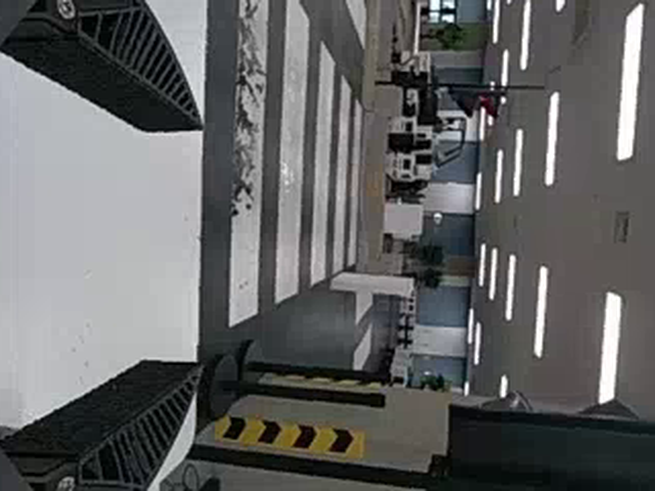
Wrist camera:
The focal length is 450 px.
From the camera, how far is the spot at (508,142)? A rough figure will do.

933 centimeters.

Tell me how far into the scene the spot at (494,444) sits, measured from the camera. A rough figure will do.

142 centimeters.

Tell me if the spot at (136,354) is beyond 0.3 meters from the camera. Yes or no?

Yes.

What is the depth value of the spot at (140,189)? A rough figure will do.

51 centimeters.

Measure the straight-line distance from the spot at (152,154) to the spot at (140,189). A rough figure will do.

5 centimeters.

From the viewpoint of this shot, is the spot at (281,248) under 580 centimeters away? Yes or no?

Yes.

